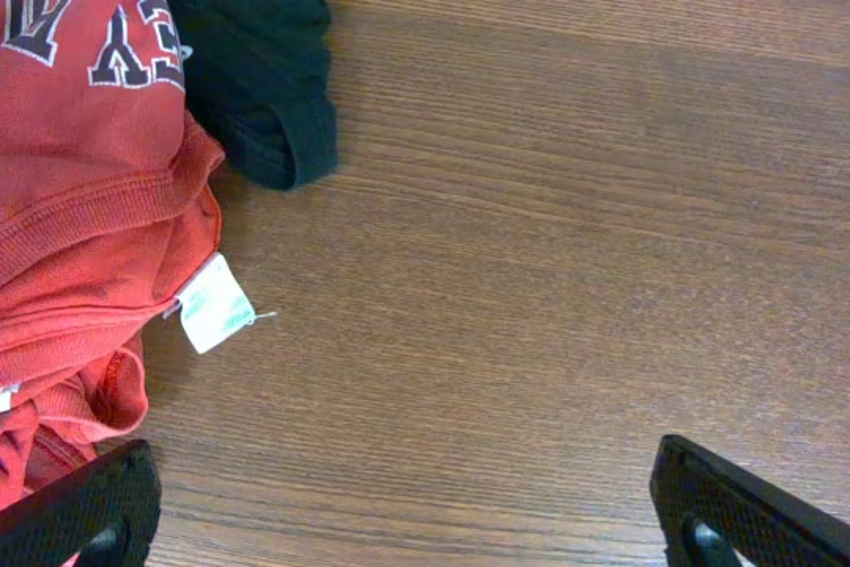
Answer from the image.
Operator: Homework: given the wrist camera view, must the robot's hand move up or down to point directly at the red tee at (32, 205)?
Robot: up
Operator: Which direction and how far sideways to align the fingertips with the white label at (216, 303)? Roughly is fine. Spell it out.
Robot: nine centimetres left
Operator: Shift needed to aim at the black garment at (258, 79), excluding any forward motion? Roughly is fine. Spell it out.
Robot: seven centimetres left, then five centimetres up
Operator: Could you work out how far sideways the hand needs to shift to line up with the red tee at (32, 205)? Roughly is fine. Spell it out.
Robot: fourteen centimetres left
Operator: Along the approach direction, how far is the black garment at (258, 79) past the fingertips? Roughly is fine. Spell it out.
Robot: eighteen centimetres
